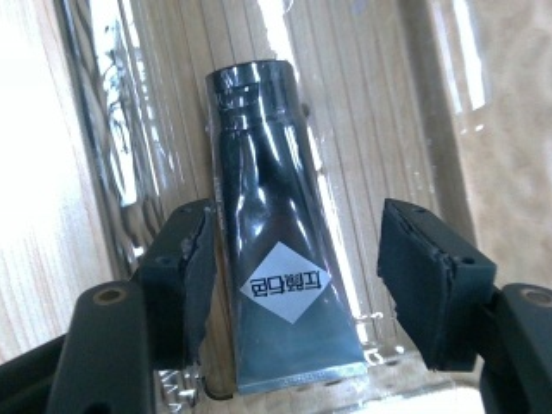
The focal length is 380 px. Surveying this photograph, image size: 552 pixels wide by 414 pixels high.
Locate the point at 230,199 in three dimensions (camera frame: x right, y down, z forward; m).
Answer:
(-0.018, -0.003, 0.146)

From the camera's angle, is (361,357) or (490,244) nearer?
(361,357)

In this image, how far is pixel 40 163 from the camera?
172mm

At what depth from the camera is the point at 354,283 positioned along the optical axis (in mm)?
185

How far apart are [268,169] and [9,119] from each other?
128 millimetres

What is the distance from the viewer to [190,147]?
0.581 ft

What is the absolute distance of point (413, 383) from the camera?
0.616 feet

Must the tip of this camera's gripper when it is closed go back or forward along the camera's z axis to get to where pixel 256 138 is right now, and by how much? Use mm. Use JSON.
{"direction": "forward", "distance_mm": 29}

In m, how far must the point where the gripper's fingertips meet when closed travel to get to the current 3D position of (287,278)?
0.037

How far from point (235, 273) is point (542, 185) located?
12.3 centimetres

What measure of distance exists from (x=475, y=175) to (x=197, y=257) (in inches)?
6.01

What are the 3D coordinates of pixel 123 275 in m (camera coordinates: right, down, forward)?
(-0.073, 0.032, 0.176)

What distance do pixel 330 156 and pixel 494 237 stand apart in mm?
86

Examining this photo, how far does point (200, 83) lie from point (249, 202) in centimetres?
7.1

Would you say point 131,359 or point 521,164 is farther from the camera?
point 521,164

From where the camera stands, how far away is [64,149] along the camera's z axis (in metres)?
0.173

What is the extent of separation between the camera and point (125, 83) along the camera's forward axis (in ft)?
0.573

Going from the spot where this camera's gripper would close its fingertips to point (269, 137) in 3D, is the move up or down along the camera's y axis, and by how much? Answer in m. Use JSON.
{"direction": "up", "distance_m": 0.035}

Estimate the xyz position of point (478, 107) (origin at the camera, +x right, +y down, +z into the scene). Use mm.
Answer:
(91, -44, 170)

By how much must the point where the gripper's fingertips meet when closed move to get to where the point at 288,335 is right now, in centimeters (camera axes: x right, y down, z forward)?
(-0.1, 4.1, 3.1)

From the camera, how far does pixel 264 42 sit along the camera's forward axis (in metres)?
0.179

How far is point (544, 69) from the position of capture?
0.136 metres

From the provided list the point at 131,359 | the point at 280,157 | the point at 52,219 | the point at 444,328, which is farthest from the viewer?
the point at 52,219

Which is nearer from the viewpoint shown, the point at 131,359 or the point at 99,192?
the point at 131,359

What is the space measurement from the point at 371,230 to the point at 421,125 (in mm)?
57

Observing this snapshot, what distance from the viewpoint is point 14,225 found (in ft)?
0.562

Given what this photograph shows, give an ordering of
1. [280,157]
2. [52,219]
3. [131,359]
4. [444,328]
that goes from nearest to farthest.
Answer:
1. [131,359]
2. [444,328]
3. [280,157]
4. [52,219]
